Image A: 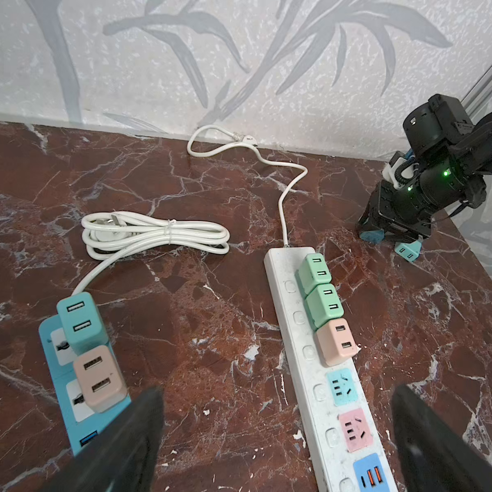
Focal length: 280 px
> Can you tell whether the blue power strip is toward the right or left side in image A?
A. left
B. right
A.
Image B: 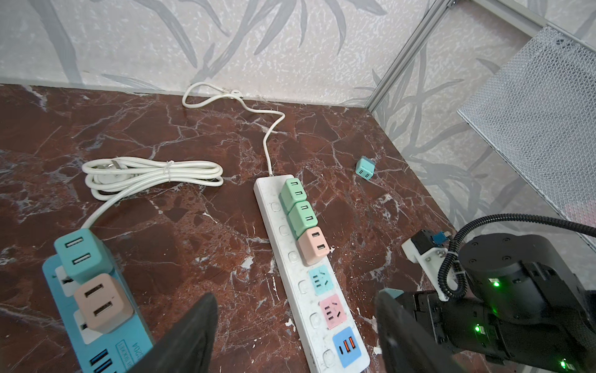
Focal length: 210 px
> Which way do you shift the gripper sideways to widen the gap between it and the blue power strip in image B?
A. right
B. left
A.
